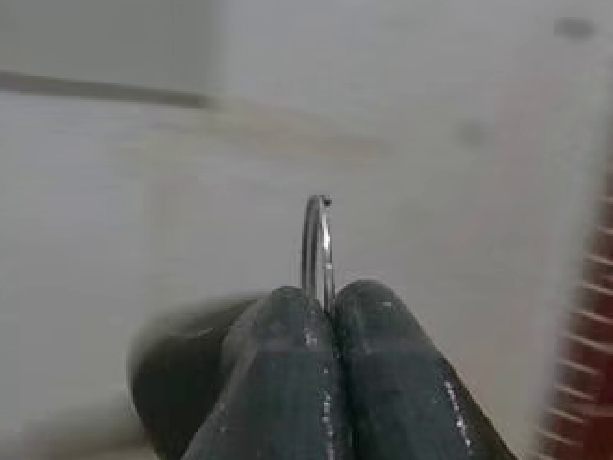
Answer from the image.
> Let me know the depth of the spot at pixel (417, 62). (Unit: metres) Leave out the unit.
0.507
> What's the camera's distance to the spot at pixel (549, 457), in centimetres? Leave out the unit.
59.8
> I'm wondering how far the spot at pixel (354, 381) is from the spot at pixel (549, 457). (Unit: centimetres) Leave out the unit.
58.1
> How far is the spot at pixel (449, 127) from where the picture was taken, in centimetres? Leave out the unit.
52.1
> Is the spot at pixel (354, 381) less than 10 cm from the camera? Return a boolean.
true
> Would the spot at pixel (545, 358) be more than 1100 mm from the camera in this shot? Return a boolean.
false
